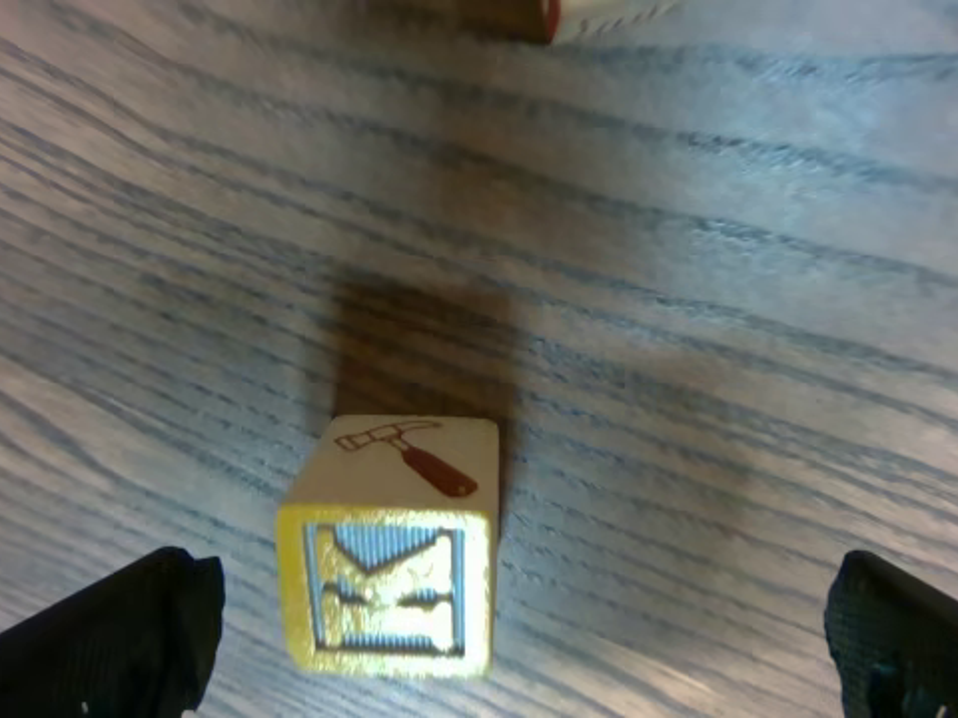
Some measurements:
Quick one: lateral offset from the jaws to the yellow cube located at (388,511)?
0.6 in to the left.
